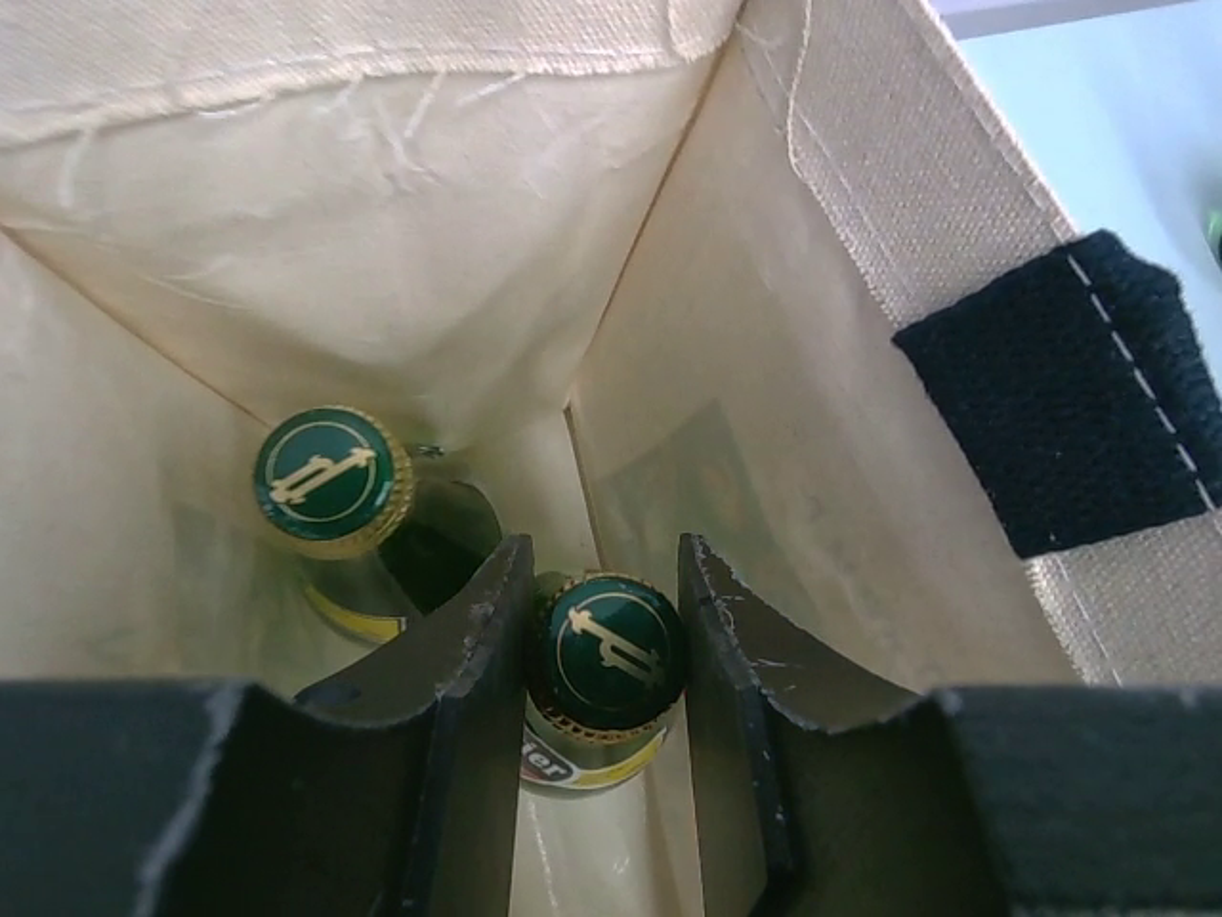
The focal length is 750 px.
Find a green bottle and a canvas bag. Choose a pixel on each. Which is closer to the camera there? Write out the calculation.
Green bottle: pixel (316, 463), depth ≈ 13.5 cm
Canvas bag: pixel (625, 239), depth ≈ 17.6 cm
Compare the depths: 13.5 < 17.6
Closer: green bottle
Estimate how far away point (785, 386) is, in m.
0.146
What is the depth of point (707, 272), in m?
0.157
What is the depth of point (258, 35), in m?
0.101
